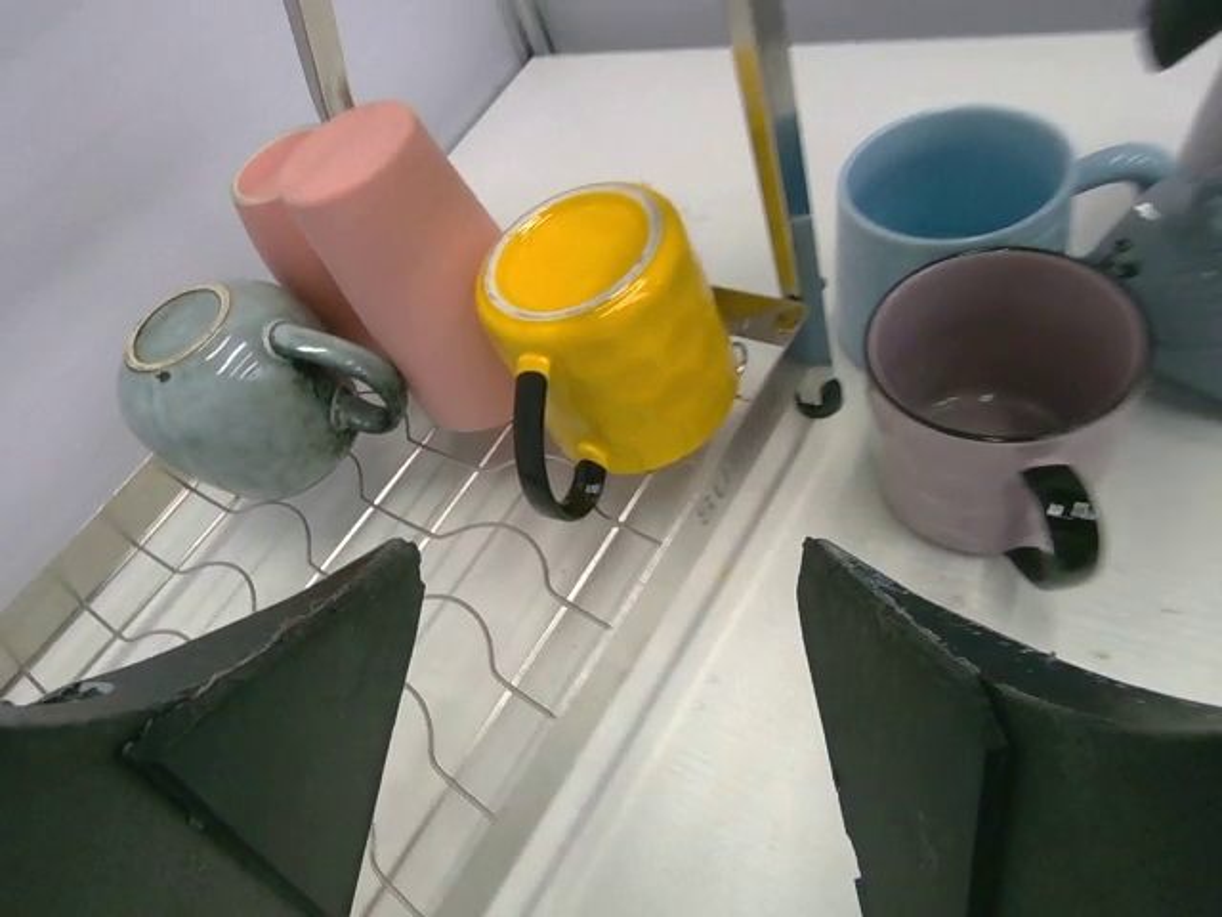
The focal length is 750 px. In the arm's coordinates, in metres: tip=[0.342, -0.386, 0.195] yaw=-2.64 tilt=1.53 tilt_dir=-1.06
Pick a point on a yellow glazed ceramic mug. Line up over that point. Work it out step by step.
Yellow glazed ceramic mug: at (596, 300)
Going straight down, the gripper lands at: (756, 782)
Gap right in the picture ≈ -0.017 m
Gap up in the picture ≈ 0.121 m
Picture right, in the arm's axes = (cos(yaw), sin(yaw)) = (cos(-2.64), sin(-2.64)) = (-0.877, -0.481)
Picture up, in the arm's axes = (-sin(yaw), cos(yaw)) = (0.481, -0.877)
Move = gap right · picture right + gap up · picture up = -0.017 · (-0.877, -0.481) + 0.121 · (0.481, -0.877) = (0.073, -0.098) m
Target = tip + move = (0.342, -0.386) + (0.073, -0.098) = (0.415, -0.484) m
Length of the move = √(0.073² + (-0.098)²) = 0.122 m
Lined up already (within 0.02 m)? 0.122 ≥ 0.02, so no
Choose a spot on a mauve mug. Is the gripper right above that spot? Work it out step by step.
Mauve mug: at (1007, 354)
Going straight down, the gripper lands at: (756, 782)
Gap right in the picture ≈ 0.127 m
Gap up in the picture ≈ 0.150 m
Picture right, in the arm's axes = (cos(yaw), sin(yaw)) = (cos(-2.64), sin(-2.64)) = (-0.877, -0.481)
Picture up, in the arm's axes = (-sin(yaw), cos(yaw)) = (0.481, -0.877)
Move = gap right · picture right + gap up · picture up = 0.127 · (-0.877, -0.481) + 0.150 · (0.481, -0.877) = (-0.039, -0.193) m
Target = tip + move = (0.342, -0.386) + (-0.039, -0.193) = (0.303, -0.579) m
Length of the move = √((-0.039)² + (-0.193)²) = 0.197 m
Lined up (within 0.02 m)? 0.197 ≥ 0.02, so no
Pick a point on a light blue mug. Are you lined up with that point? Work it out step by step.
Light blue mug: at (944, 182)
Going straight down, the gripper lands at: (756, 782)
Gap right in the picture ≈ 0.122 m
Gap up in the picture ≈ 0.231 m
Picture right, in the arm's axes = (cos(yaw), sin(yaw)) = (cos(-2.64), sin(-2.64)) = (-0.877, -0.481)
Picture up, in the arm's axes = (-sin(yaw), cos(yaw)) = (0.481, -0.877)
Move = gap right · picture right + gap up · picture up = 0.122 · (-0.877, -0.481) + 0.231 · (0.481, -0.877) = (0.004, -0.261) m
Target = tip + move = (0.342, -0.386) + (0.004, -0.261) = (0.346, -0.647) m
Length of the move = √(0.004² + (-0.261)²) = 0.261 m
Lined up (within 0.02 m)? 0.261 ≥ 0.02, so no
